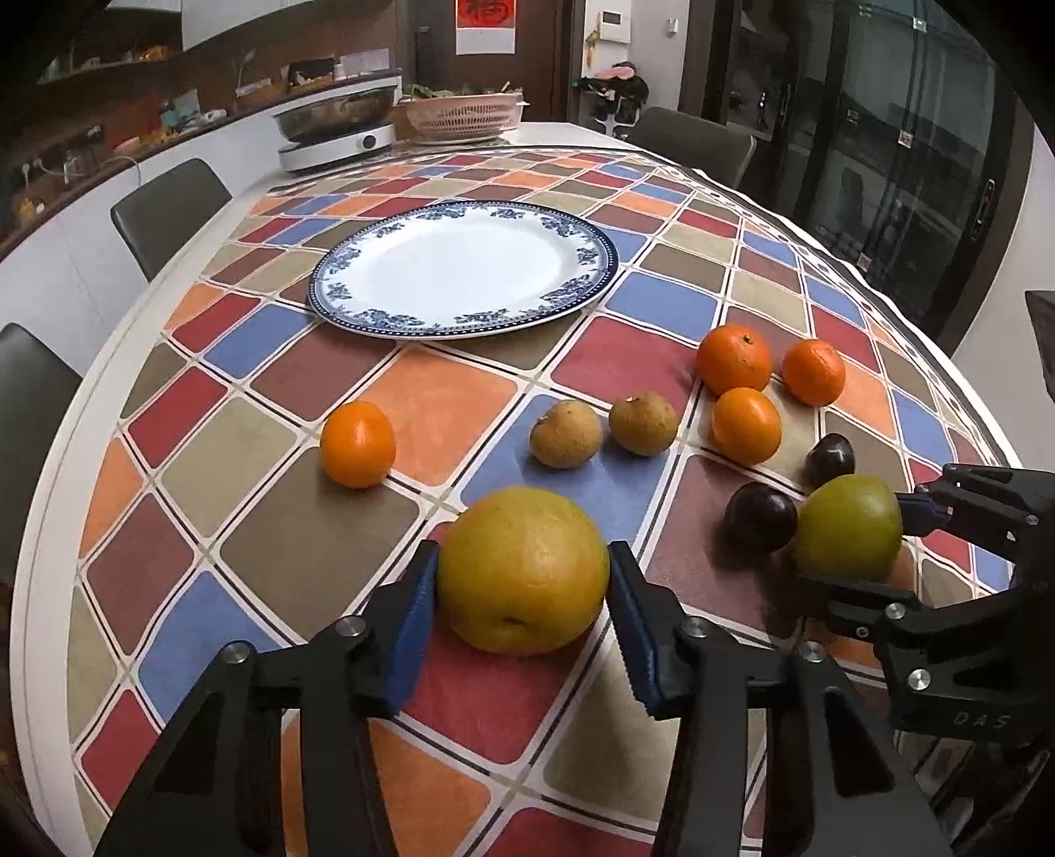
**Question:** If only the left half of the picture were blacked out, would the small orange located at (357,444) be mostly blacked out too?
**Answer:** yes

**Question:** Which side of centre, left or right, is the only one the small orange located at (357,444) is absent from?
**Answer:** right

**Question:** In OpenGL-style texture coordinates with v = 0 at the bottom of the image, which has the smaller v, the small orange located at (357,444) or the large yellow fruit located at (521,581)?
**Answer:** the large yellow fruit

